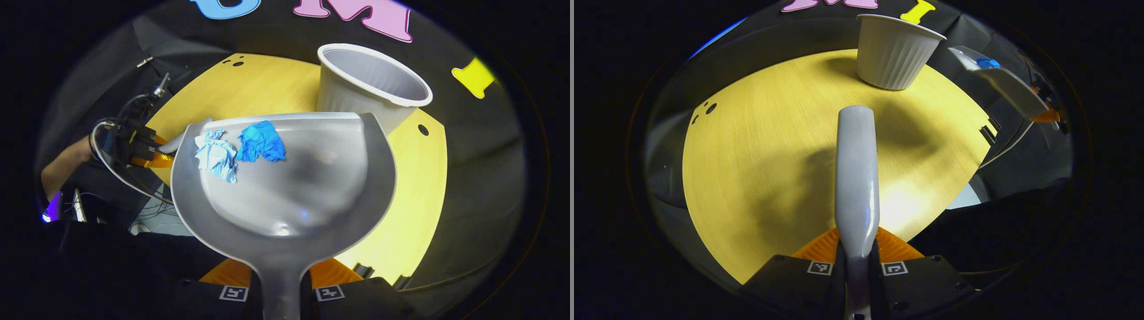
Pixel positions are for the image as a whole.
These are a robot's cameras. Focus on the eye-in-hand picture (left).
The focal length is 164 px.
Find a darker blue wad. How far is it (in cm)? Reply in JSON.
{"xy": [261, 142], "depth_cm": 16.6}
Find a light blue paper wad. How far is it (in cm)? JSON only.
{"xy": [216, 157], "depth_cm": 16.4}
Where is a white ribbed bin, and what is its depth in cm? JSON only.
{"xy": [369, 88], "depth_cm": 12.9}
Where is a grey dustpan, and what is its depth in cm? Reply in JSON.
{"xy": [297, 191], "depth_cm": 15.5}
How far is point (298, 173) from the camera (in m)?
0.159
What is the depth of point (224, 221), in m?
0.145
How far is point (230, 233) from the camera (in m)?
0.132
